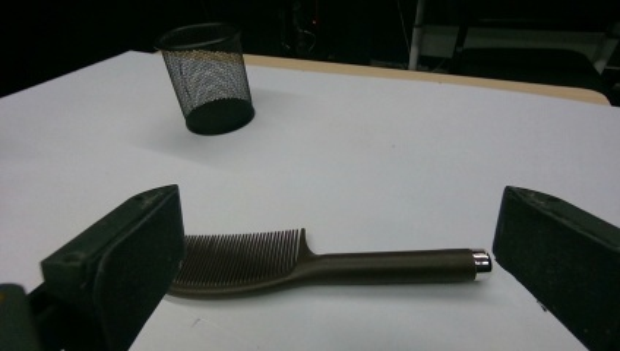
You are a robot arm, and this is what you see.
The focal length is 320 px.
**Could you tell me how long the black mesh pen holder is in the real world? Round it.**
12 centimeters or so.

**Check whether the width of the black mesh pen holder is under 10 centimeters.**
Yes

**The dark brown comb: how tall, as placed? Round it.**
It stands 2 centimeters high.

